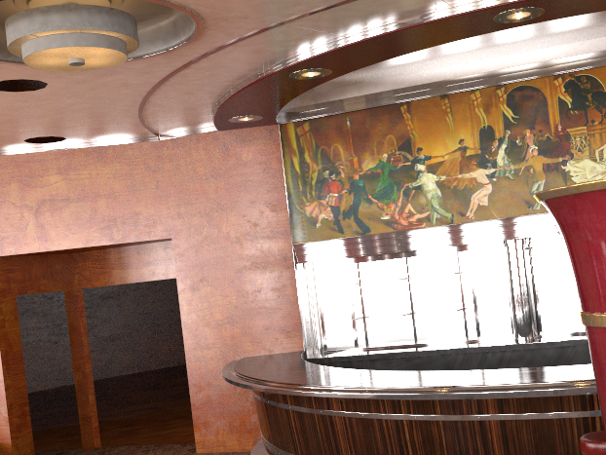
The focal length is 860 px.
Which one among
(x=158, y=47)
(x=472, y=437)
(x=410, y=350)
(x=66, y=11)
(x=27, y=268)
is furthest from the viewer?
(x=27, y=268)

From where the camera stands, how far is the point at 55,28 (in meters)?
5.34

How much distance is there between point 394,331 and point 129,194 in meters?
3.34

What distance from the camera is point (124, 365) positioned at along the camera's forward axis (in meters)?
20.3

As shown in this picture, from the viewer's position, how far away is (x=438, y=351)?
28.3ft

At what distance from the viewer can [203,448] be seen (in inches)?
384

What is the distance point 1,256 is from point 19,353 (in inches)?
43.9

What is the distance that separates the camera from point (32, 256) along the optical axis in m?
10.4

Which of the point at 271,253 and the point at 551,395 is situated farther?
the point at 271,253

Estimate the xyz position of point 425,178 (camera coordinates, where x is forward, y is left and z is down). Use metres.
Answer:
(8.94, -1.27, -0.50)

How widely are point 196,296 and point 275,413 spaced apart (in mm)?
2563

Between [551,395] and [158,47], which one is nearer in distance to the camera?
[551,395]

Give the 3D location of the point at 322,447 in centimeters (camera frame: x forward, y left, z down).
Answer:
(685, -16, 177)

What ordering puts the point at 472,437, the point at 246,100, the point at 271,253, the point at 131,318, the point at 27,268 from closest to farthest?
the point at 472,437 < the point at 246,100 < the point at 271,253 < the point at 27,268 < the point at 131,318

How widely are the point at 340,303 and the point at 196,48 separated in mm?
4007

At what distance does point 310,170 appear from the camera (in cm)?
949

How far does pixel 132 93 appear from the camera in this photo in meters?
7.63

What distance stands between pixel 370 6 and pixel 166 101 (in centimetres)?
294

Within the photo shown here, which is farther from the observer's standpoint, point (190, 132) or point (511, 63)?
point (190, 132)

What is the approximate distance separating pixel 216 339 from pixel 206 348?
17cm

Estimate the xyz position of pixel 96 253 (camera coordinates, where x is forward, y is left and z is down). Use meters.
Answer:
(10.90, 2.53, 0.33)

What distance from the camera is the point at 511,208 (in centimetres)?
855

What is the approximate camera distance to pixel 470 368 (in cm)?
850
